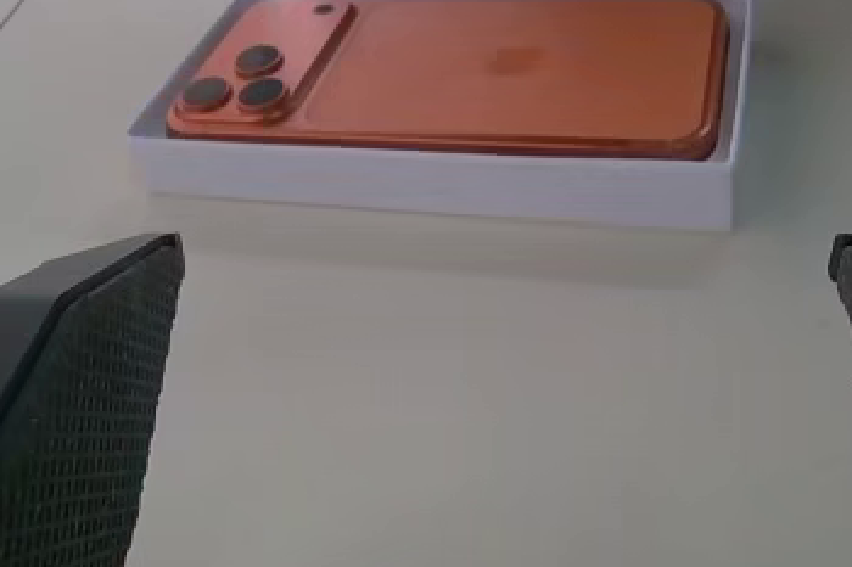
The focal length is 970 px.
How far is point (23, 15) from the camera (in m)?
0.415
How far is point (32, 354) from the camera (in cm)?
6.9
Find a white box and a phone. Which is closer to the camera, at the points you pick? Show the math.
White box: pixel (609, 191), depth ~ 24.1 cm
Phone: pixel (463, 74), depth ~ 27.5 cm
Compare the depths: 24.1 < 27.5
Closer to the camera: white box
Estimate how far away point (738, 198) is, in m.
0.255
